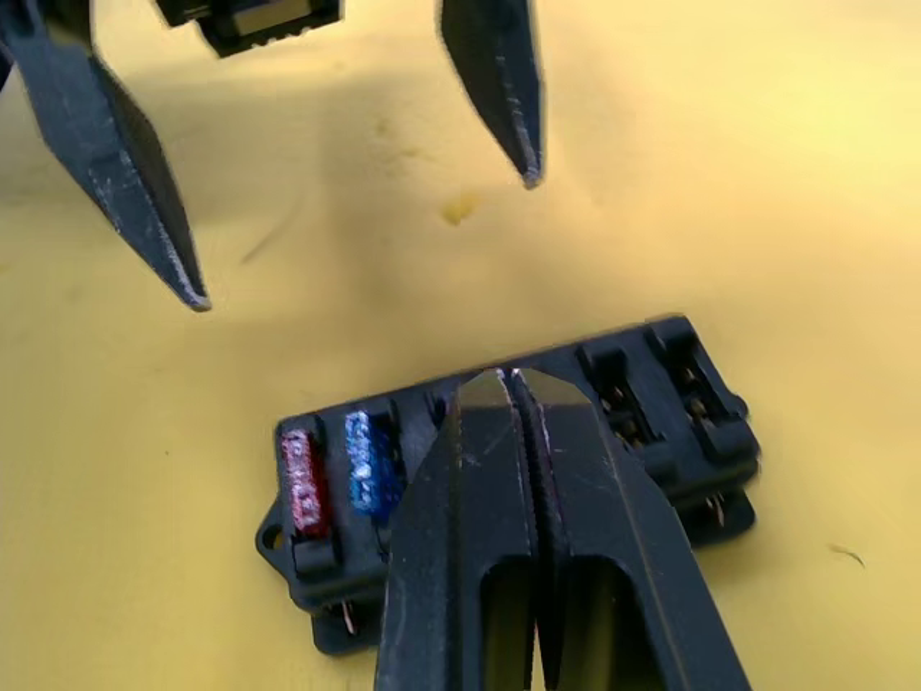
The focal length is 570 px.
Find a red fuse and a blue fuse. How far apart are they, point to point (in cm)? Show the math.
Red fuse: pixel (305, 478), depth ≈ 10.6 cm
Blue fuse: pixel (376, 488), depth ≈ 10.3 cm
Offset in the image plane ≈ 1.4 cm
Depth offset = 10.6 - 10.3 = 0.3 cm
Total distance = sqrt(offset in the image plane^2 + depth offset^2) = sqrt(1.4^2 + 0.3^2) = 1.4 cm
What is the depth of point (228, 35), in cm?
14.5
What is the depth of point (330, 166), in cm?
19.3
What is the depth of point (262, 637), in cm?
11.1
